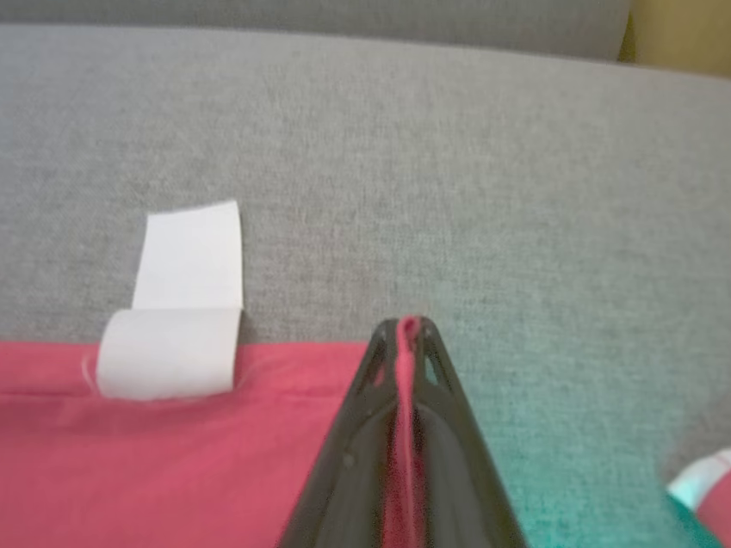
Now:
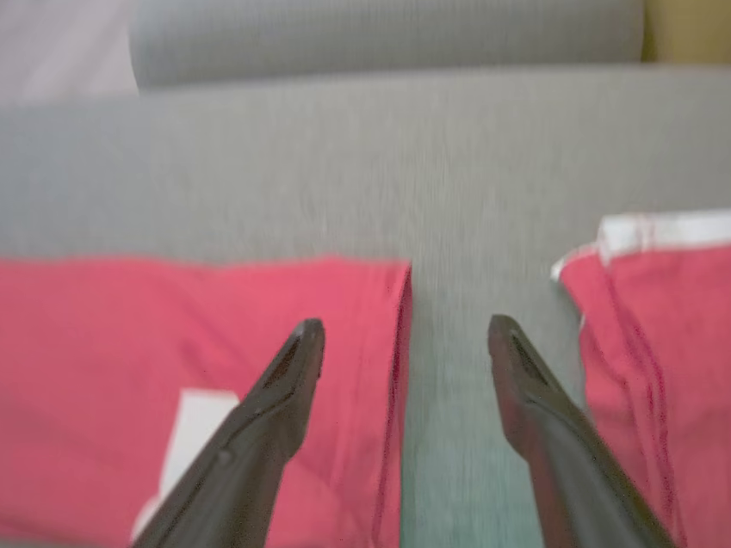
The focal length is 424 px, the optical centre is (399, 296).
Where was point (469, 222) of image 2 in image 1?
[503, 359]
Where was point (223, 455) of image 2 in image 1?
on the gripper
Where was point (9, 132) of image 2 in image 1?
out of view
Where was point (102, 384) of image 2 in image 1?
out of view
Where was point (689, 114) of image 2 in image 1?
out of view
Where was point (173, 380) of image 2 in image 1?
out of view
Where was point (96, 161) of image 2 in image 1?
out of view
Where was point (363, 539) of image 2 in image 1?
out of view
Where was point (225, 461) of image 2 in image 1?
on the gripper
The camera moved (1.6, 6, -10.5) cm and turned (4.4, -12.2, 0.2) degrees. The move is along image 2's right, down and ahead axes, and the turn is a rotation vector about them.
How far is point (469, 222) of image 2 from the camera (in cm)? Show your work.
Same point in image 1: (503, 359)
Lens distortion: small
Corrected for the turn = (503, 359) rotated by (-4.4, 12.2, -0.2) degrees = (608, 399)
Shift in y = 399 - 222 = 177 px
Pixels from centre = 399 - 296 = 103 px
Depth = (focal length * move down - pixels from centre * move ahead) / shift = (424 * 6 - 103 * (-10.5)) / 177 = (2544 - (-1081.5)) / 177 = 3625.5 / 177 = 20.5 cm
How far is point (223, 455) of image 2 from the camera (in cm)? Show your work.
Same point in image 1: it moves with the camera, so can't triangulate
Depth: about 6.9 cm
